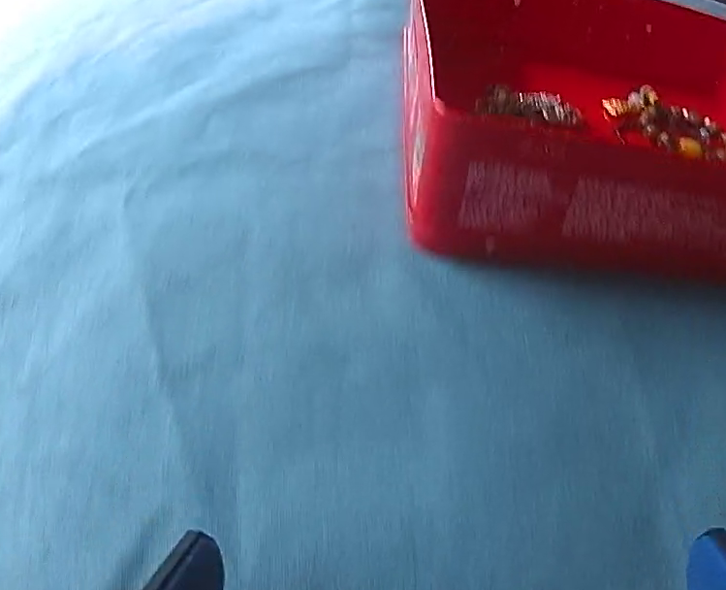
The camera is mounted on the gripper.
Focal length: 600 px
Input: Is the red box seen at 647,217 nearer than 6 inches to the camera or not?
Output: No
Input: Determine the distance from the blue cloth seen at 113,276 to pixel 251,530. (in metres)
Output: 0.126 metres
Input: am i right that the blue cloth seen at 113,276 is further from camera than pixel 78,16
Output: No
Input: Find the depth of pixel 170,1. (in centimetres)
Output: 45.8 centimetres
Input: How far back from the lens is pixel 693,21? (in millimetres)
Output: 363 millimetres
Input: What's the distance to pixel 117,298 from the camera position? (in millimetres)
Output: 228 millimetres
